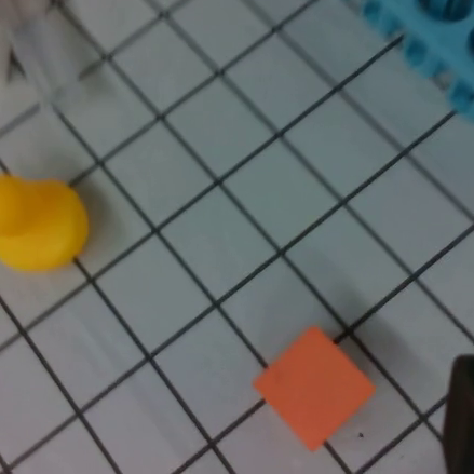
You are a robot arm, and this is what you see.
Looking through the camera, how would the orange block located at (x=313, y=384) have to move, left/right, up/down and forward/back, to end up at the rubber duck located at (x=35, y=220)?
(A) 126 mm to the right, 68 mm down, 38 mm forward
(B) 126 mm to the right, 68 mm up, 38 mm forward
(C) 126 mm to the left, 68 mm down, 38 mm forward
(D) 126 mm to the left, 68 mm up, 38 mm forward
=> (D)
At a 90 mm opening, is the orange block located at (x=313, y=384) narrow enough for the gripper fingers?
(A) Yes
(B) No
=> (A)
